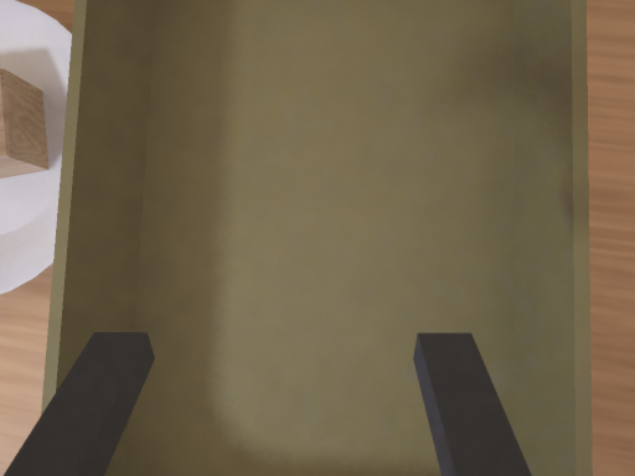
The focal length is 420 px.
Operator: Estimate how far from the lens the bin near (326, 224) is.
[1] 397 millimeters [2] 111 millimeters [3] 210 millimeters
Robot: [3] 210 millimeters
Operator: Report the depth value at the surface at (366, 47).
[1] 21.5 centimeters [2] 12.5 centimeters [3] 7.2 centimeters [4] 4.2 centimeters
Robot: [1] 21.5 centimeters
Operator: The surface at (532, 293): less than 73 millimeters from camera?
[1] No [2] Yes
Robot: [1] No
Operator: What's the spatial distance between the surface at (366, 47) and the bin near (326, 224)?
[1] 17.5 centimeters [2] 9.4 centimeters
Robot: [2] 9.4 centimeters
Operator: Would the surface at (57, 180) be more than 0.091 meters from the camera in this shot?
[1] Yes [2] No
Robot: [1] Yes
